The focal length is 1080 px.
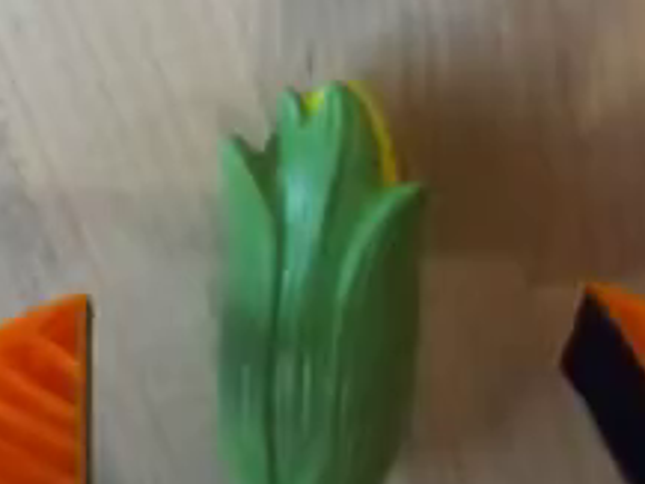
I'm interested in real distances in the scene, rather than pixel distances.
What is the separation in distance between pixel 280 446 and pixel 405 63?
0.241 feet

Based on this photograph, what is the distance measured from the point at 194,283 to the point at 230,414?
0.096 feet

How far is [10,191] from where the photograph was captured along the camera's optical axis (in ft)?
0.671

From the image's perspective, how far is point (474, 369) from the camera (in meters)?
0.233

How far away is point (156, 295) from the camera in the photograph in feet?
0.712

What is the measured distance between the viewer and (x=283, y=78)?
0.672 ft

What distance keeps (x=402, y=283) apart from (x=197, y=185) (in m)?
0.045

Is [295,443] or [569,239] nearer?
[295,443]

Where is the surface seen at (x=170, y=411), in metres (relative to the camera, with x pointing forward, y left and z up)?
(0.227, 0.032, -0.036)

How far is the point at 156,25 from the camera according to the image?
0.198 meters

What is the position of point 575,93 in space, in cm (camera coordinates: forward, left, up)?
(21.4, -4.4, 2.7)

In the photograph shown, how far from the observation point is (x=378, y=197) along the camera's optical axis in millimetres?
187

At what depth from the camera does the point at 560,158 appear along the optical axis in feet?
0.717

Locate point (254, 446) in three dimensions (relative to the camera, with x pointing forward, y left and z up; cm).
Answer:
(20.0, 1.3, -3.8)

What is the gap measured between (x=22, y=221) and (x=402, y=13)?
0.265 ft

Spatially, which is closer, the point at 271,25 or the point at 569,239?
the point at 271,25

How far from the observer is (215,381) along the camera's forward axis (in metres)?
0.226

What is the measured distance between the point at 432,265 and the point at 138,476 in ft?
0.251

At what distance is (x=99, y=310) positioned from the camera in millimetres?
216

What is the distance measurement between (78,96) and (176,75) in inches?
0.74
